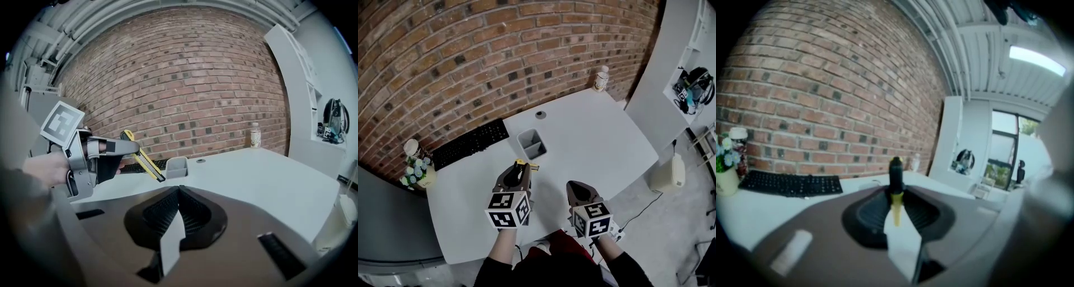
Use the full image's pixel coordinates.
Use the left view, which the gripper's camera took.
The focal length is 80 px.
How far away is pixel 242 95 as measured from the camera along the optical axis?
48.9 cm

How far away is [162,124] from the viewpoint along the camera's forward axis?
0.555 metres

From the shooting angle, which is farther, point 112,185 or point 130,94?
point 130,94

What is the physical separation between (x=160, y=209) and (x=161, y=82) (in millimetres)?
650

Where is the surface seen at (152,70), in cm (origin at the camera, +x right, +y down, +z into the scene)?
(-19.0, -52.2, 47.4)

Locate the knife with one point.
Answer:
(144,159)

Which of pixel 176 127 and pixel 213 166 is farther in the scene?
pixel 176 127

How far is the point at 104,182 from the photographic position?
0.416 m

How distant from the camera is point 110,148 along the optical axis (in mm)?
127

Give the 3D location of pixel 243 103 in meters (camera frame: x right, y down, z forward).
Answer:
(0.477, -0.303, 0.501)

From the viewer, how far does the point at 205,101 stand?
0.514 m

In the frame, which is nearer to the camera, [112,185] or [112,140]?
[112,140]

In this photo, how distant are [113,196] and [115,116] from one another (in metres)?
0.551

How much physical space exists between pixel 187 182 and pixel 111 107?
2.469ft

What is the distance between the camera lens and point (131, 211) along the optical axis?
4.7 centimetres

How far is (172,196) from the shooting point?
0.089 meters

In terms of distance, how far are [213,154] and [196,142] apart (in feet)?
0.518

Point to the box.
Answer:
(176, 167)

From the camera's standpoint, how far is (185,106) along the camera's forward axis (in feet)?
1.723
